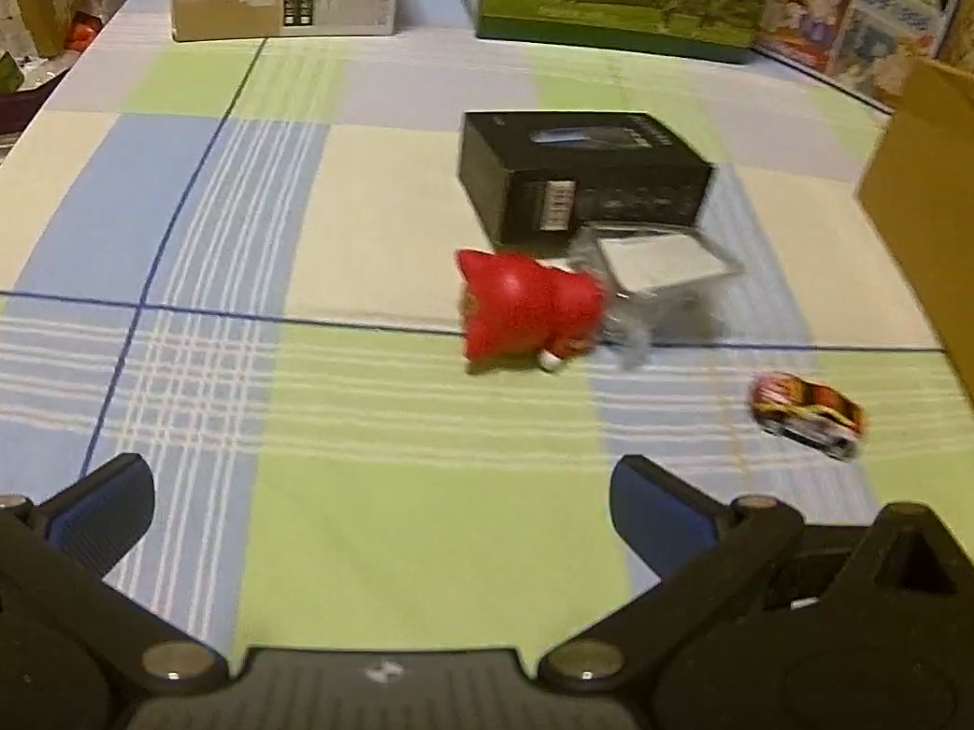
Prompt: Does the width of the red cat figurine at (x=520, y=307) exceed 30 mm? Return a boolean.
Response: True

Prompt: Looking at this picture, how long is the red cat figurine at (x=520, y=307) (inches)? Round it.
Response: ~3 in.

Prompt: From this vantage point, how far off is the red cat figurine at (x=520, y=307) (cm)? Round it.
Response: ~31 cm.

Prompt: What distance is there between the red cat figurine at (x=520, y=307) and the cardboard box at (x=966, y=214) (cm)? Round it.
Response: ~31 cm.

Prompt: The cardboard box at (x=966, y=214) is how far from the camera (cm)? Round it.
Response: ~33 cm.

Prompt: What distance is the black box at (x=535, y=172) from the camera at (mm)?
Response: ~347 mm.

